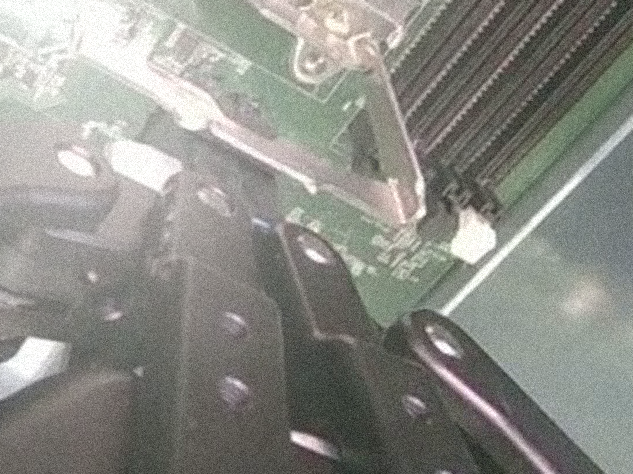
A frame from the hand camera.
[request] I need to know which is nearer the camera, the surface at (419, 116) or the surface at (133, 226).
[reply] The surface at (133, 226)
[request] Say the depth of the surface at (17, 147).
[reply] 107 mm
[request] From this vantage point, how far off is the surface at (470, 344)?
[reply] 129 mm
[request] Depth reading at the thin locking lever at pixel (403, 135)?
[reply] 195 mm
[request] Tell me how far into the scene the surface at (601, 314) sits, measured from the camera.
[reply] 199 mm
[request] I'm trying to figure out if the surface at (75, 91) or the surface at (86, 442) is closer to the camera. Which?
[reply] The surface at (86, 442)
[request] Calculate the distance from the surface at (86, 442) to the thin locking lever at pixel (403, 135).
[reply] 130 mm
